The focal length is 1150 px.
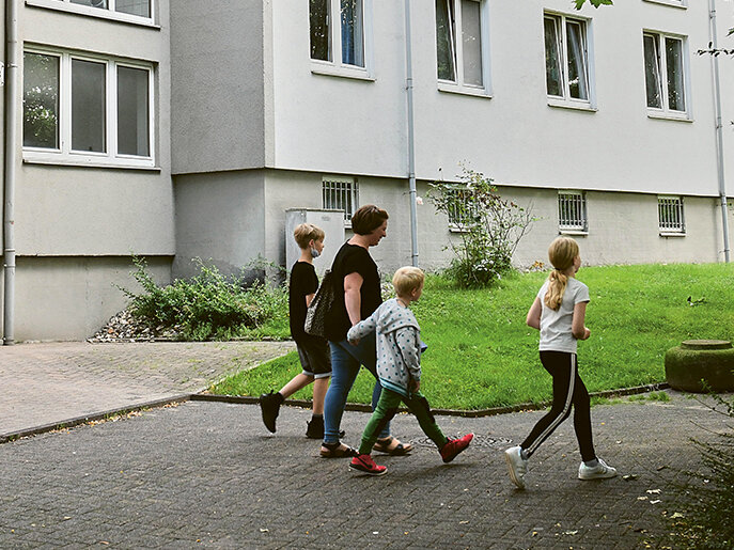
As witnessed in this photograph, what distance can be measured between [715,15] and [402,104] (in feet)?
32.1

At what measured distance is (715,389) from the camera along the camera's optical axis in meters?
11.0

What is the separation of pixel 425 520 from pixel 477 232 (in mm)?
12929

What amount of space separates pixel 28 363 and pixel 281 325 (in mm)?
3708

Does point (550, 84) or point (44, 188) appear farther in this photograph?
point (550, 84)

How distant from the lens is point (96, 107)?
17.4 metres

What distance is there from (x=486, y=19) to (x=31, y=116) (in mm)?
8606

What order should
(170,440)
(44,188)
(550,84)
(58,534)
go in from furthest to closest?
(550,84), (44,188), (170,440), (58,534)

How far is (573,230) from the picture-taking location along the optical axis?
2226 cm

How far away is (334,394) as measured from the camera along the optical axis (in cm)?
789

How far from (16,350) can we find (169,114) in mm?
5065

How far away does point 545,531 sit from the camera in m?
5.78

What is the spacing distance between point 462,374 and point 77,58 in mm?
8973

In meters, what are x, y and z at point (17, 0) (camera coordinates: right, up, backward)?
(-4.98, 3.92, -16.20)

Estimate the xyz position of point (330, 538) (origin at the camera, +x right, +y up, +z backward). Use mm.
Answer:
(-183, -1317, -5736)

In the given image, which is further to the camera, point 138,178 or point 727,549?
point 138,178

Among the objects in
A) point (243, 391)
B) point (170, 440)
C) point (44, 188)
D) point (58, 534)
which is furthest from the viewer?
point (44, 188)

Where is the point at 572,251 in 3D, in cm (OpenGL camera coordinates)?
(127, 15, -719)

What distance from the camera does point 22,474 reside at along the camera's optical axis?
7448 millimetres

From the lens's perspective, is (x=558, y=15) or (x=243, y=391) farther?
(x=558, y=15)

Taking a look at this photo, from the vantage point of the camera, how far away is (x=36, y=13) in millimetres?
16565

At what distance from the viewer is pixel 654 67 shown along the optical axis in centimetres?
2452

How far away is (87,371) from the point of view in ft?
41.3
